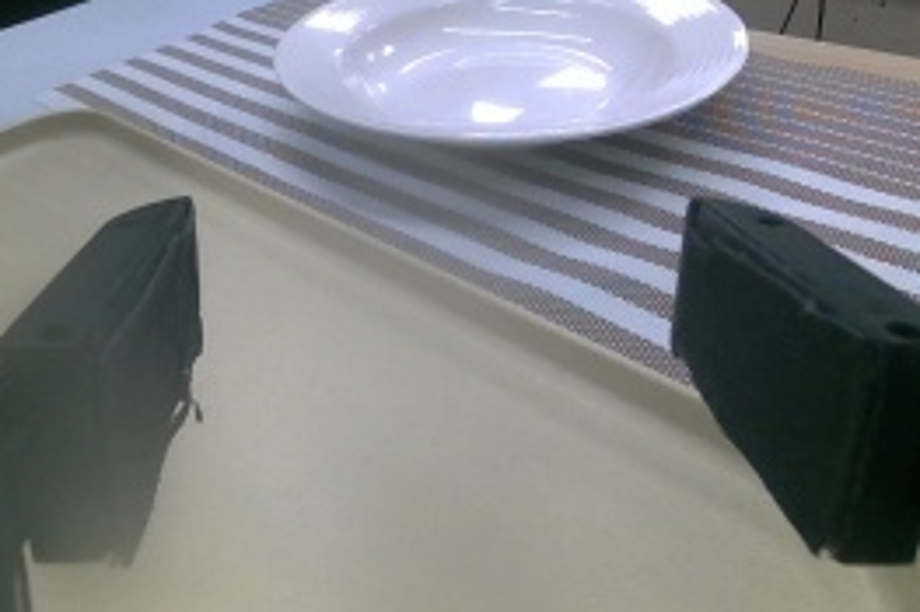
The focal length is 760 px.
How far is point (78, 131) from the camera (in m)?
0.37
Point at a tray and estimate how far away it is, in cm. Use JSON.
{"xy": [439, 466], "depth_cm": 19.1}
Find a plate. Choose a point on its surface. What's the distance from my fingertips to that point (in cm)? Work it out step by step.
Where the fingertips would meet: at (429, 243), depth ≈ 11.2 cm
Plate: at (487, 54), depth ≈ 40.1 cm
Forward = object depth - fingertip depth = 40.1 - 11.2 = 28.9 cm
Right of the fingertips ≈ 5.4 cm
Down from the fingertips ≈ -8.3 cm
Straight-line distance = √(forward² + right² + down²) = √(28.9² + 5.4² + (-8.3)²) = 30.5 cm
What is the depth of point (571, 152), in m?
0.32
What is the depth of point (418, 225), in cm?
28.5
